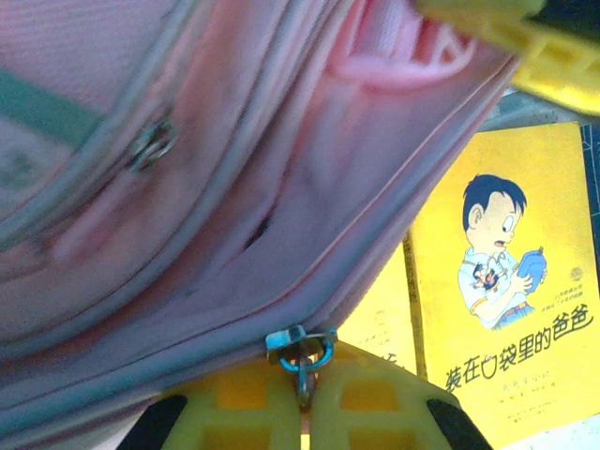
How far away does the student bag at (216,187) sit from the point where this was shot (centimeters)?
Looks like 10.3 cm.
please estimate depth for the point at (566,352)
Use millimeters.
Approximately 257 mm.
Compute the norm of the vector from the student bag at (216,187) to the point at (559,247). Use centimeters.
I get 25.2 cm.
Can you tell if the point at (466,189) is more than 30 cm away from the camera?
no
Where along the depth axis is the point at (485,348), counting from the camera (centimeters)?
It's 23.7 cm away.
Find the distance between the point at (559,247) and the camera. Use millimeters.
It's about 250 mm away.
